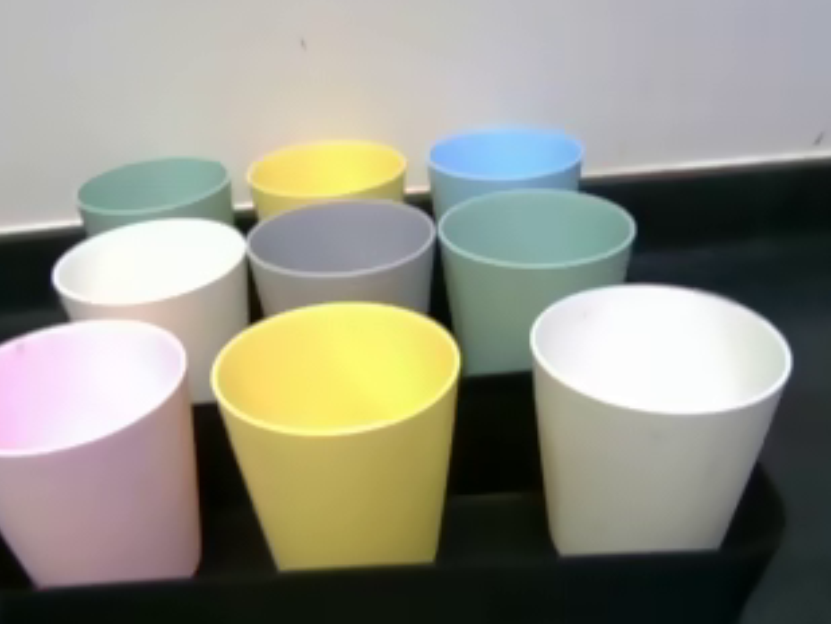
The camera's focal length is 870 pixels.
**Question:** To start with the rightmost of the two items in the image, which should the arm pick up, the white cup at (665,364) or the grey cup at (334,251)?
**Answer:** the white cup

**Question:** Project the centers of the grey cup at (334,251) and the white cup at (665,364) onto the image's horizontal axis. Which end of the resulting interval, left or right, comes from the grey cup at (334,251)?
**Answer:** left

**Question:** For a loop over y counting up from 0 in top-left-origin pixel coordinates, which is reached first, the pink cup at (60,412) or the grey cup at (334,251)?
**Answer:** the grey cup

